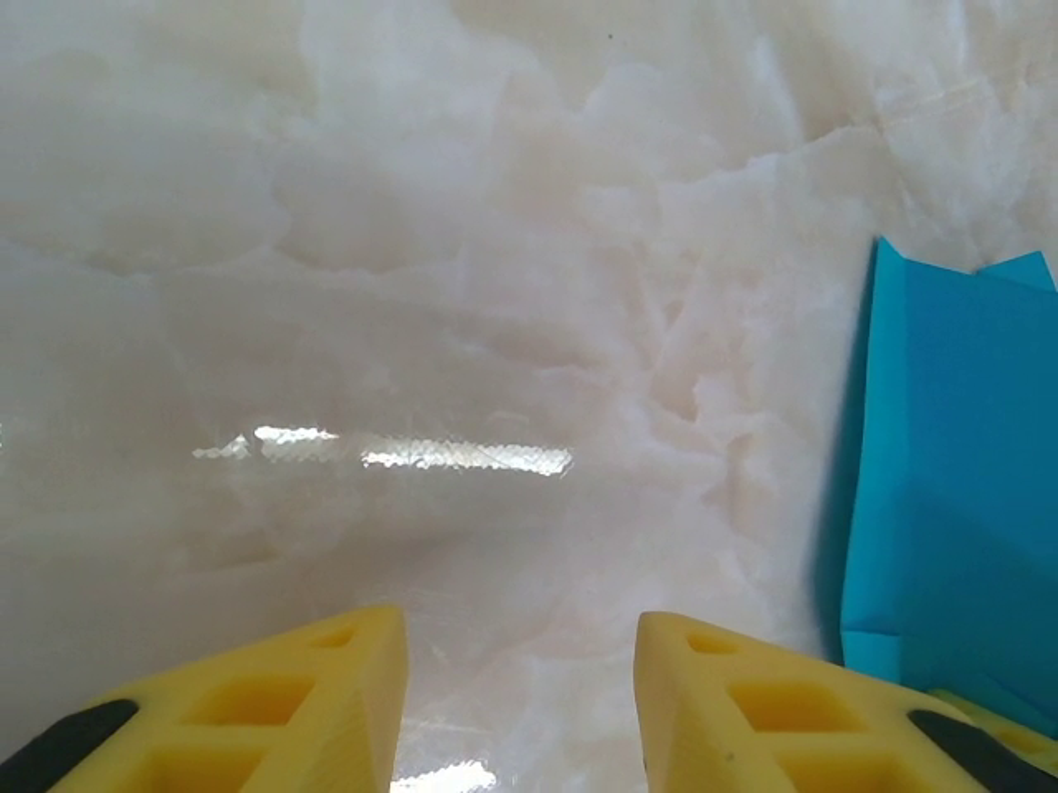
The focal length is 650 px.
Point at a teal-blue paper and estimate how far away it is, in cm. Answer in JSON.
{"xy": [949, 598], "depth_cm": 16.9}
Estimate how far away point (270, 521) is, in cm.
9.4
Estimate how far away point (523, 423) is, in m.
0.12
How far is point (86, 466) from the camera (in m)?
0.08
